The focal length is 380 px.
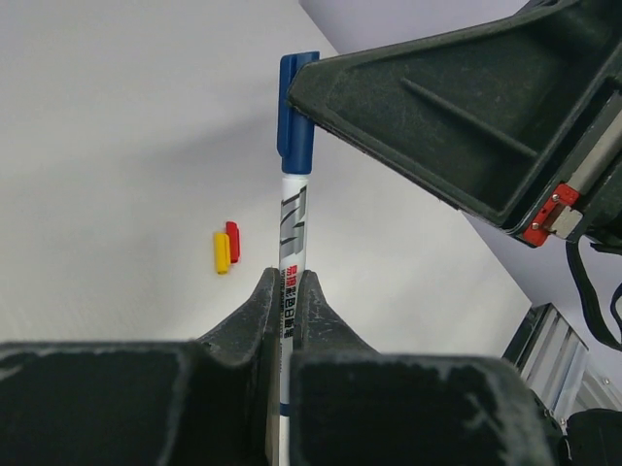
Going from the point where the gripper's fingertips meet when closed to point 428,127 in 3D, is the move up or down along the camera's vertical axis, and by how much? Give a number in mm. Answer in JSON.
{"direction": "up", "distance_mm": 53}

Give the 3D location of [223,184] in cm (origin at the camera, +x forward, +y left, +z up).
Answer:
(40.9, 9.3, 5.5)

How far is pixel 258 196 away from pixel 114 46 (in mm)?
234

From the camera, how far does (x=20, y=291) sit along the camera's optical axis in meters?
0.274

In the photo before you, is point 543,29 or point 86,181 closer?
point 543,29

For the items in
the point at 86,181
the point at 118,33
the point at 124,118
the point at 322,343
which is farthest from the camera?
the point at 118,33

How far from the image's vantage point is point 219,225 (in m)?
0.383

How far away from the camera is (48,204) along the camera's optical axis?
0.312m

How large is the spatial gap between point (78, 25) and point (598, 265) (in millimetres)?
749

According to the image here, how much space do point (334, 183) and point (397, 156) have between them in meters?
0.381

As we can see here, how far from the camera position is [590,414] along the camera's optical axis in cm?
35.4

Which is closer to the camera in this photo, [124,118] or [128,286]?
[128,286]

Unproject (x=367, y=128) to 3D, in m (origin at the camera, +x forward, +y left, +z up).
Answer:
(0.122, -0.019, 0.034)

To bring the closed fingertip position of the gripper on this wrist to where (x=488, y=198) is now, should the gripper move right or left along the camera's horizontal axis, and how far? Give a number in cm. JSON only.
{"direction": "right", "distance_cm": 5.8}

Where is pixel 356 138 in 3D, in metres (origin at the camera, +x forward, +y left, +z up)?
(0.121, -0.015, 0.031)

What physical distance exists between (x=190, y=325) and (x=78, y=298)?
8.8cm

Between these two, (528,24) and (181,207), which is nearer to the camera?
(528,24)

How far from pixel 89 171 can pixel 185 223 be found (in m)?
0.095

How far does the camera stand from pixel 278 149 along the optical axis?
132 millimetres

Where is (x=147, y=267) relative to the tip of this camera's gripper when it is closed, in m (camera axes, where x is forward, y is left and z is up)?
(0.179, 0.142, -0.009)

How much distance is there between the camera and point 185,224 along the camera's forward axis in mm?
365

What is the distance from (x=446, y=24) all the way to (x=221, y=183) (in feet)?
1.416

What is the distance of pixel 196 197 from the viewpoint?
38.5 centimetres

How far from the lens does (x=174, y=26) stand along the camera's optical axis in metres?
0.485

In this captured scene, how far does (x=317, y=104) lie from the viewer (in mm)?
120

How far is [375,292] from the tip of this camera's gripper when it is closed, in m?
0.312

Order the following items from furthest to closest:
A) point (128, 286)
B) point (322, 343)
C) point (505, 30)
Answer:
point (128, 286), point (505, 30), point (322, 343)
